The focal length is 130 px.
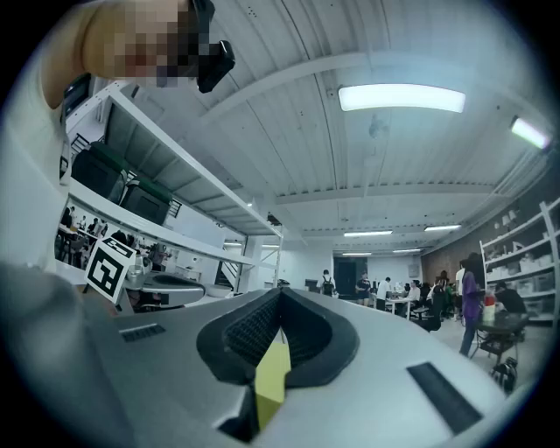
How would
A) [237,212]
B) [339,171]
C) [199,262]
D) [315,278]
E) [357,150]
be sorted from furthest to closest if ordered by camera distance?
1. [315,278]
2. [199,262]
3. [339,171]
4. [357,150]
5. [237,212]

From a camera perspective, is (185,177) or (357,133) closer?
(185,177)

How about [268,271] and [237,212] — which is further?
[268,271]

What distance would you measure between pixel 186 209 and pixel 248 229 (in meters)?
5.953

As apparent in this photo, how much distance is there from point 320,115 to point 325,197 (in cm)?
139.9

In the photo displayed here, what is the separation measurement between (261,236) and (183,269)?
10.068 feet

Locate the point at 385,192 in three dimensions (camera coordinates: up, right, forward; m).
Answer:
(0.515, 1.775, 1.875)

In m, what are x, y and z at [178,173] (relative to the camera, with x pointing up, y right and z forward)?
(0.353, -0.729, 0.772)

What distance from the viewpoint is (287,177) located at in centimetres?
221.1

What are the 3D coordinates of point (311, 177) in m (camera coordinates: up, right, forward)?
(0.777, 0.511, 2.132)

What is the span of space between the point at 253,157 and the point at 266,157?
0.204 metres

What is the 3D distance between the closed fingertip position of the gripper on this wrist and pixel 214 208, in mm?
1315

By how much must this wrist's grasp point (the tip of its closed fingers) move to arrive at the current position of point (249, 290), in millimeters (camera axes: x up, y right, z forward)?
(-893, -430, 1627)

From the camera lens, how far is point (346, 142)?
4.640 ft

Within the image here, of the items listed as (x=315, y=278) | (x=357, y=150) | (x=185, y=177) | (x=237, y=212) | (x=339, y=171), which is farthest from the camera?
(x=315, y=278)

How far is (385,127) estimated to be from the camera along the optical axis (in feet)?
2.625

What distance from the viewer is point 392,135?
114.1 centimetres

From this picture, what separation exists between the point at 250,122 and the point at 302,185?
137.1 cm

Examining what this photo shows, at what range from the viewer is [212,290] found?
1088 millimetres

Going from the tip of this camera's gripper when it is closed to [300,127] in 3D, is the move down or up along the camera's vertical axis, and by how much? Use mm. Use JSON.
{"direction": "up", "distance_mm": 1189}

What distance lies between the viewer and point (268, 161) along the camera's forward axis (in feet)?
6.327

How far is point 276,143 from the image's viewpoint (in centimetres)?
162.1

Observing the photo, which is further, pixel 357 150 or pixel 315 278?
pixel 315 278

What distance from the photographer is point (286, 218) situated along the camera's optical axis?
10.633 feet

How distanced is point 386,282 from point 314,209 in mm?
3520

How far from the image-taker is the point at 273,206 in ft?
8.825

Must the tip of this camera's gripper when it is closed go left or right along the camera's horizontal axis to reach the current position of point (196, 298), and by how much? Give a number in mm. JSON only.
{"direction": "left", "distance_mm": 139}
